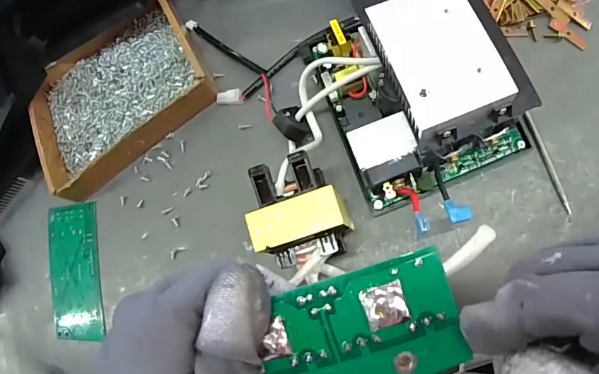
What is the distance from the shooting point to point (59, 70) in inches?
14.91

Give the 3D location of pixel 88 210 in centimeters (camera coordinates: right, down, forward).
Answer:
(-19.4, 2.4, 36.4)

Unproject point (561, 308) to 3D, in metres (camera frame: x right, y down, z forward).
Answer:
(0.073, 0.037, 0.104)

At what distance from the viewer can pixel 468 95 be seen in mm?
224

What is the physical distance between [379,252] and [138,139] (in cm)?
21.2

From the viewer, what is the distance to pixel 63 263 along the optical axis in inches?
14.15

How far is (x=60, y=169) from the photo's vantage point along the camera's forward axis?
357 millimetres

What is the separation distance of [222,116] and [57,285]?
0.226 metres

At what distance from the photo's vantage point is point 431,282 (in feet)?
0.482

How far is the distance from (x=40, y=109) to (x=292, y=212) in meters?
0.285

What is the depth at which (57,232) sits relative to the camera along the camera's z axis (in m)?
0.367

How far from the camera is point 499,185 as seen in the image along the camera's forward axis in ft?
0.968

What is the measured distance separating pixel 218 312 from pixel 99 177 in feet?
0.849

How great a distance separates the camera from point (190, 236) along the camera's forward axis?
33.8cm

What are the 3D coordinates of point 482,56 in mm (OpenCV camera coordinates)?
(104, -75, 226)

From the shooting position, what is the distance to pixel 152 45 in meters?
0.371
